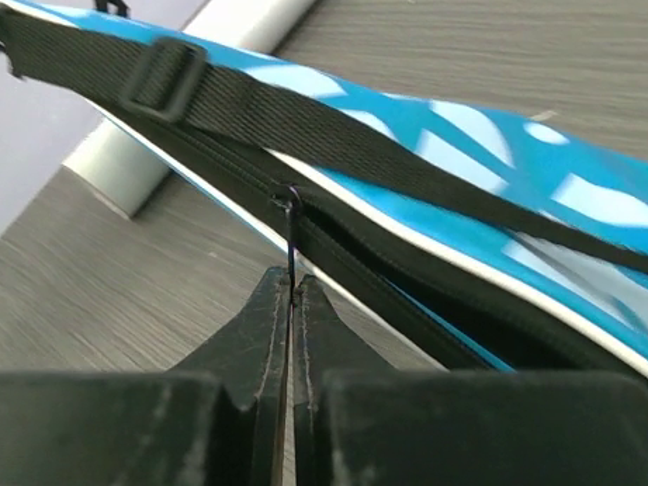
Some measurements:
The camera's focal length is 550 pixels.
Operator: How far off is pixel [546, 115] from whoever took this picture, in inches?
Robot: 12.5 inches.
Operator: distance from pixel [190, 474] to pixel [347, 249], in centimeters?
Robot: I'd say 11.0 centimeters.
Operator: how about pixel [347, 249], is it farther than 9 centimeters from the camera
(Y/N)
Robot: Y
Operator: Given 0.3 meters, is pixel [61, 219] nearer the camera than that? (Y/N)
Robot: N
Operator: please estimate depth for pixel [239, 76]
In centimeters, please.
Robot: About 15.1 centimeters from the camera.
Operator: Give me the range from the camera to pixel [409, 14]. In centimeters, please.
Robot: About 42.6 centimeters.
